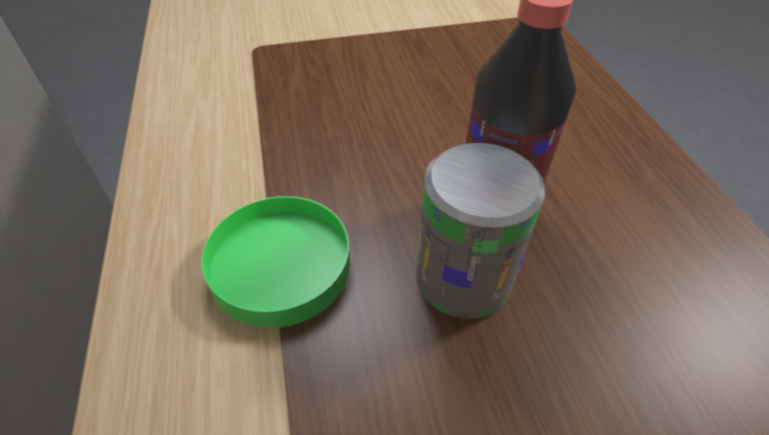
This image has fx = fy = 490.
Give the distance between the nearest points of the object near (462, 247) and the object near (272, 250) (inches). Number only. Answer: 2
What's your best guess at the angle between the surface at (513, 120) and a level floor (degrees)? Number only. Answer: 90
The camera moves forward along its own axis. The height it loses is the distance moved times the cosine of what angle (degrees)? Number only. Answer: 42
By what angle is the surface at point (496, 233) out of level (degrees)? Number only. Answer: 90
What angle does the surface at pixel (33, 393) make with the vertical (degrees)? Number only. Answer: 0
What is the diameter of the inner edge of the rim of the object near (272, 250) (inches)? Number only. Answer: 4
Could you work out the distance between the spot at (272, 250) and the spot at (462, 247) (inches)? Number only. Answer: 7
